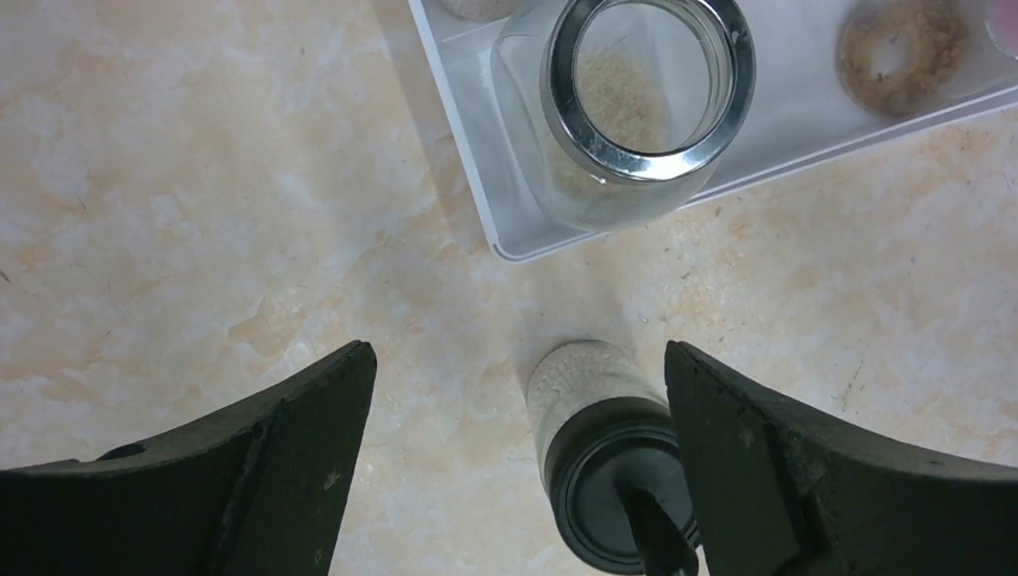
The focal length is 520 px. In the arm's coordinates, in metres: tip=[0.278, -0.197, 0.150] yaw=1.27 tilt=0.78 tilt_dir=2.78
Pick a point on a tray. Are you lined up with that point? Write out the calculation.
Tray: pixel (807, 125)
Where the gripper would land, going straight down: (503, 300)
Error right in the picture ≈ 0.163 m
Error up in the picture ≈ 0.095 m
Picture right, in the arm's axes = (cos(yaw), sin(yaw)) = (cos(1.27), sin(1.27)) = (0.296, 0.955)
Picture up, in the arm's axes = (-sin(yaw), cos(yaw)) = (-0.955, 0.296)
Move = error right * picture right + error up * picture up = 0.163 * (0.296, 0.955) + 0.095 * (-0.955, 0.296) = (-0.042, 0.184) m
Target = tip + move = (0.278, -0.197) + (-0.042, 0.184) = (0.236, -0.013) m
Length of the move = sqrt((-0.042)^2 + 0.184^2) = 0.189 m
Lined up (within 0.02 m)? 0.189 >= 0.02, so no
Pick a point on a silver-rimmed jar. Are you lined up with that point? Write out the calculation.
Silver-rimmed jar: pixel (574, 51)
Where the gripper would land, going straight down: (503, 300)
Error right in the picture ≈ 0.019 m
Error up in the picture ≈ 0.092 m
Picture right, in the arm's axes = (cos(yaw), sin(yaw)) = (cos(1.27), sin(1.27)) = (0.296, 0.955)
Picture up, in the arm's axes = (-sin(yaw), cos(yaw)) = (-0.955, 0.296)
Move = error right * picture right + error up * picture up = 0.019 * (0.296, 0.955) + 0.092 * (-0.955, 0.296) = (-0.082, 0.045) m
Target = tip + move = (0.278, -0.197) + (-0.082, 0.045) = (0.196, -0.152) m
Length of the move = sqrt((-0.082)^2 + 0.045^2) = 0.094 m
Lined up (within 0.02 m)? 0.094 >= 0.02, so no
